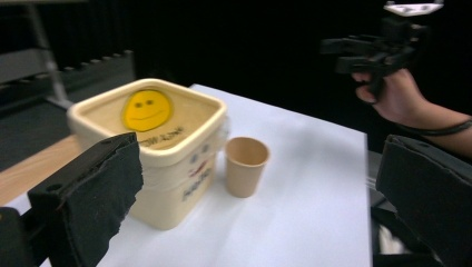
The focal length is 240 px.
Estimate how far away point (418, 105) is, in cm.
41.6
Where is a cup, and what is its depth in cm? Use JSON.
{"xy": [246, 151], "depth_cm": 42.5}
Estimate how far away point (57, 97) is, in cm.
170.1
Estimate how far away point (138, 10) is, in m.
1.26
